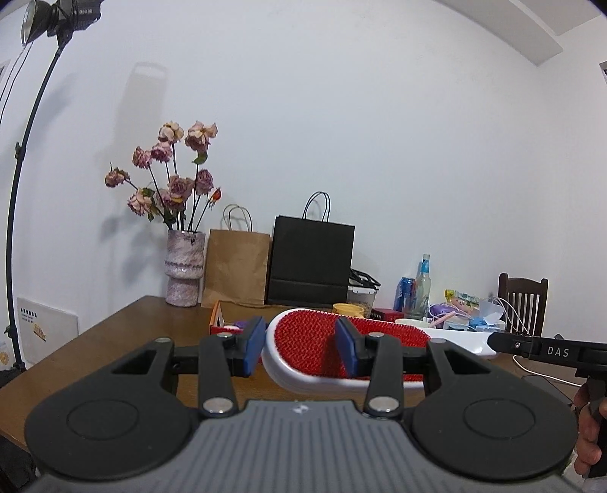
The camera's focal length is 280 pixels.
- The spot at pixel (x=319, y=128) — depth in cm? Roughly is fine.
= 99
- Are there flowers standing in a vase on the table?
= Yes, there are.
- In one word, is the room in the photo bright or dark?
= Bright
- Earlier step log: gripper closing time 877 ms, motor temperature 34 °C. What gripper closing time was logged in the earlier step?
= 877 ms
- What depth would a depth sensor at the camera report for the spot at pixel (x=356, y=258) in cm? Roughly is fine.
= 104
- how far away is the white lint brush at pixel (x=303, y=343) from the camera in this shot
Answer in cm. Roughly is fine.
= 14
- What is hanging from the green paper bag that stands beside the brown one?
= The paper bag beside the brown one is black, not green, and nothing is clearly seen hanging from it.
